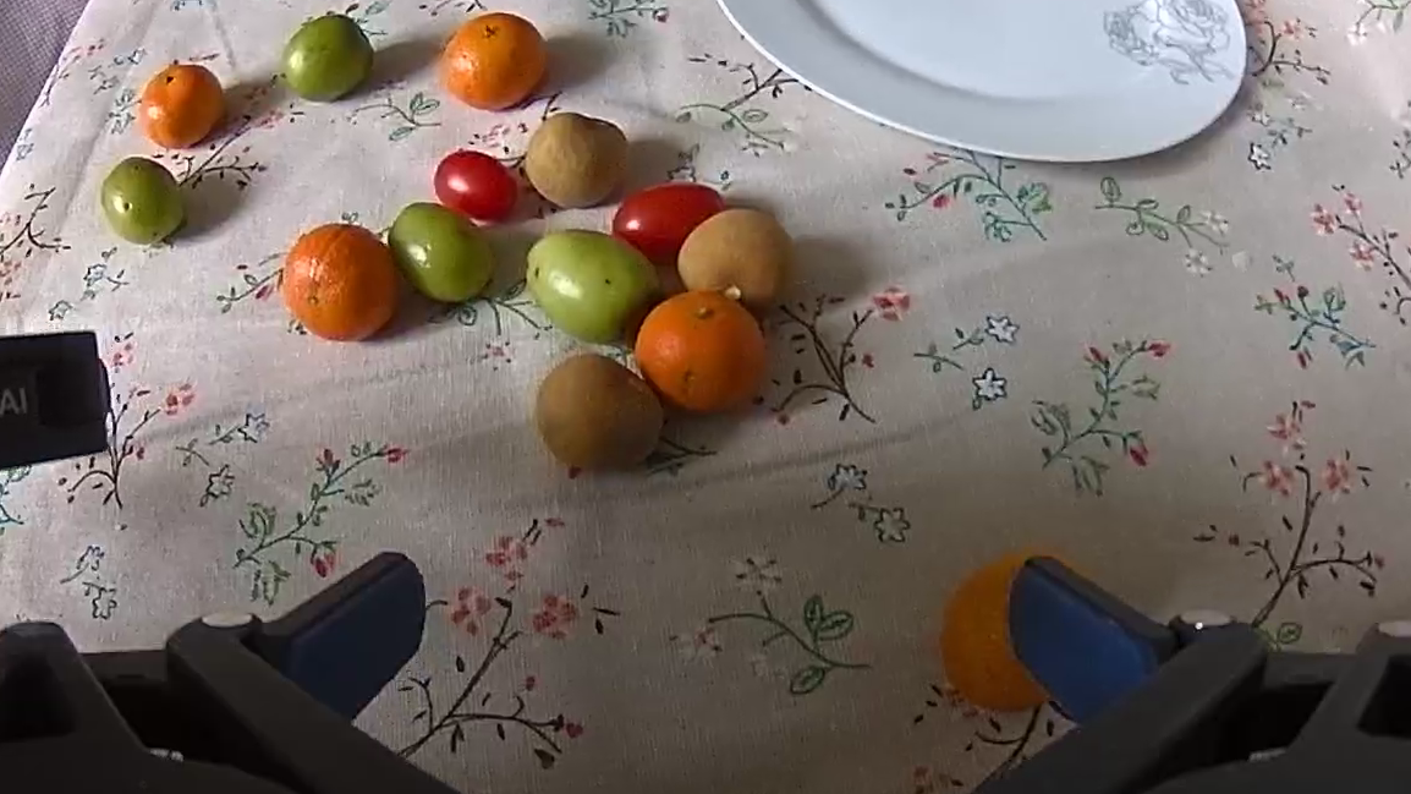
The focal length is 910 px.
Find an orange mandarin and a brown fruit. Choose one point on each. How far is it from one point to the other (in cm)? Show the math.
Orange mandarin: pixel (702, 350), depth ≈ 20.7 cm
Brown fruit: pixel (598, 411), depth ≈ 20.3 cm
Offset in the image plane ≈ 2.7 cm
Depth offset = 20.7 - 20.3 = 0.4 cm
Straight-line distance = √(offset in the image plane² + depth offset²) = √(2.7² + 0.4²) = 2.7 cm
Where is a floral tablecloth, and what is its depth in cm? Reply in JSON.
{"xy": [1097, 409], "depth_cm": 21.9}
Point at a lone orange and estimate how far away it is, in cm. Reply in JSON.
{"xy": [981, 647], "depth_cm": 16.6}
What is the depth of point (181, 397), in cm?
23.0
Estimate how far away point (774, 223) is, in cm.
23.1
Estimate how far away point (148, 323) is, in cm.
24.4
